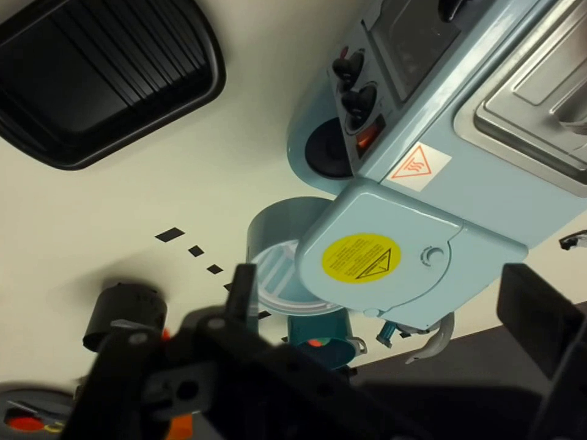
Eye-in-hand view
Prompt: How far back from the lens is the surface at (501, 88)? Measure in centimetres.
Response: The surface at (501, 88) sits about 27.7 centimetres away.

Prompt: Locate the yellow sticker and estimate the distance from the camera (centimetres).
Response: (361, 258), 36.6 centimetres

